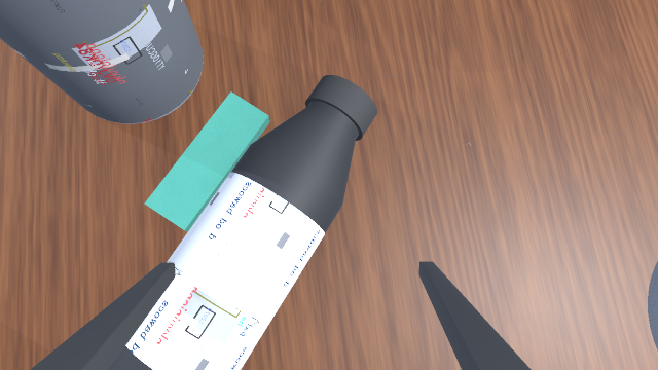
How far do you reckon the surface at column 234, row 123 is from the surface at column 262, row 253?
about 7.5 centimetres
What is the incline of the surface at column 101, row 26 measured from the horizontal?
about 90°
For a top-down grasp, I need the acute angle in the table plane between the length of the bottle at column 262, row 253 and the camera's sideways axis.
about 58°
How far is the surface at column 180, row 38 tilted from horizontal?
about 90°
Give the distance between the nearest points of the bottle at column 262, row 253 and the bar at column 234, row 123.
about 0.9 centimetres
